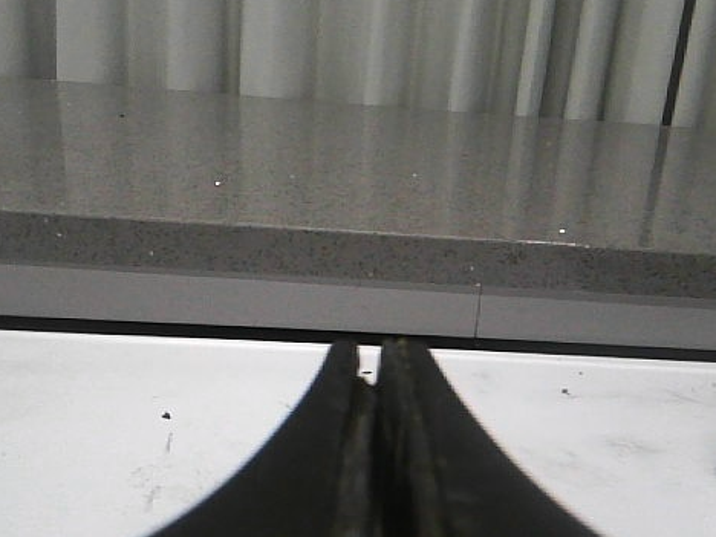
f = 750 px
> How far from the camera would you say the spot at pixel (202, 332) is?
Approx. 61.0 cm
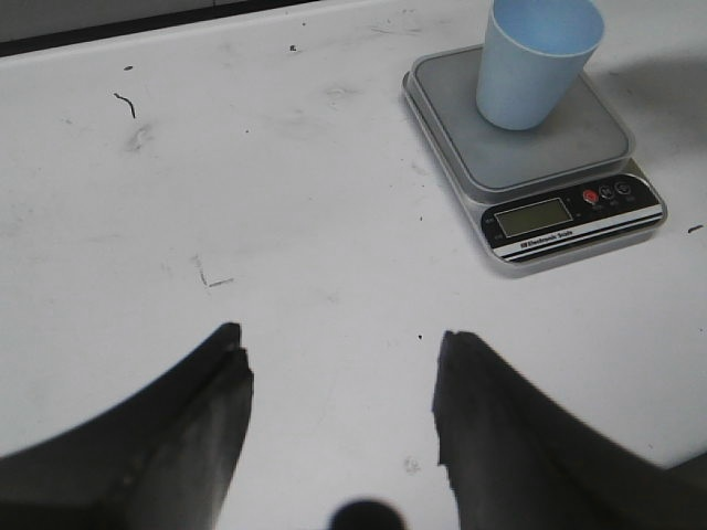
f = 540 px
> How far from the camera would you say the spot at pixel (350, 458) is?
Approx. 32.5 cm
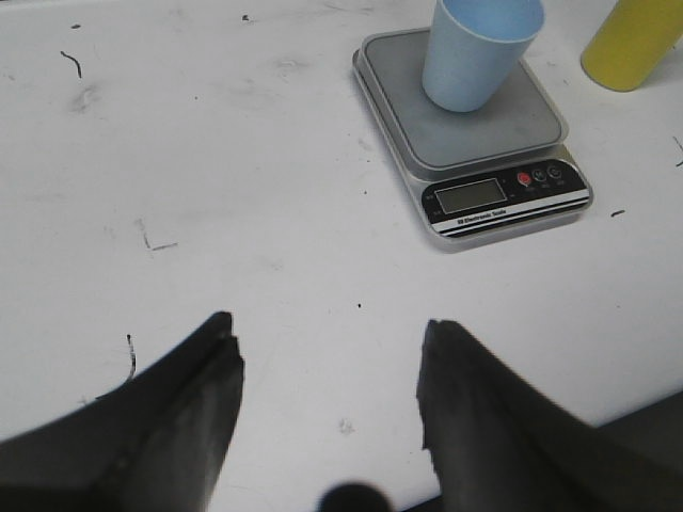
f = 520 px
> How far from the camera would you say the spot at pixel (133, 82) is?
Approx. 44.0 cm
